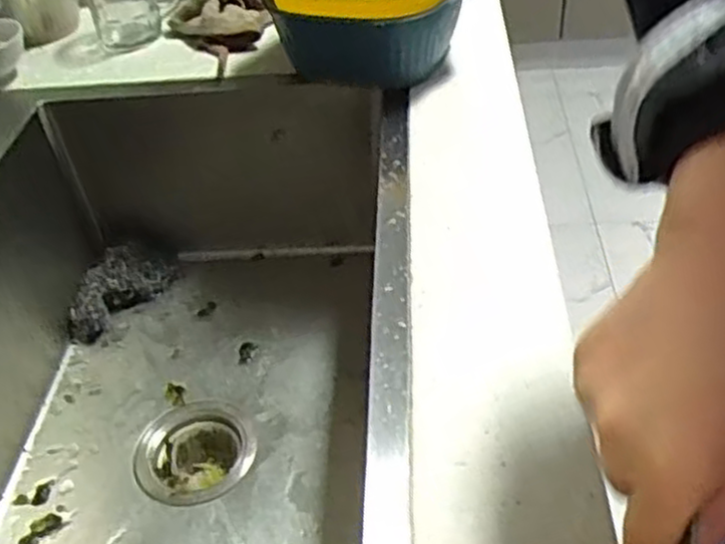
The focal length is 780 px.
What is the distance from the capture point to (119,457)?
667 millimetres

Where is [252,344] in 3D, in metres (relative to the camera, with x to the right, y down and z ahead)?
(-0.108, 0.071, 0.756)

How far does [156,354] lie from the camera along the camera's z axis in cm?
75.8

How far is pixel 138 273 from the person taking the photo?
0.827 metres

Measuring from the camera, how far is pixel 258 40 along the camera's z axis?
0.790 metres

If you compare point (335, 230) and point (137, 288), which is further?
point (335, 230)

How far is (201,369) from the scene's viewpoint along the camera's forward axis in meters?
0.744

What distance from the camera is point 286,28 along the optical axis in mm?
678

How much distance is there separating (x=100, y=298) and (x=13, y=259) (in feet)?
0.330

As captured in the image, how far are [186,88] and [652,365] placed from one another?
0.615 meters

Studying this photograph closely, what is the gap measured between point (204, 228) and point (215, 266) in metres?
0.110

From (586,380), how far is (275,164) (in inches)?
25.26

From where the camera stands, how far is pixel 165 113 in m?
0.770

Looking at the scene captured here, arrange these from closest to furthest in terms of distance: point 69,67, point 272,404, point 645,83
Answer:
point 645,83 → point 272,404 → point 69,67

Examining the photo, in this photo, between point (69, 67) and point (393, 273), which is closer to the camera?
point (393, 273)

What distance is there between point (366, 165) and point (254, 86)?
19.0 cm

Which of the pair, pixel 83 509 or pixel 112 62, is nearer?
pixel 83 509

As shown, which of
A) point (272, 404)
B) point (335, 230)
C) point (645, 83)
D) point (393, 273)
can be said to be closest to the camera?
point (645, 83)

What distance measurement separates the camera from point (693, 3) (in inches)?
10.64

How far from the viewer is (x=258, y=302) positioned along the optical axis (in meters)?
0.801

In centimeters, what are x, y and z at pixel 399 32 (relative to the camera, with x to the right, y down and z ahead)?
(3.1, -19.8, 64.6)

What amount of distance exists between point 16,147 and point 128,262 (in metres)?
0.170

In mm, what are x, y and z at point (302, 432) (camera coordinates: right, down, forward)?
(-52, 138, 671)
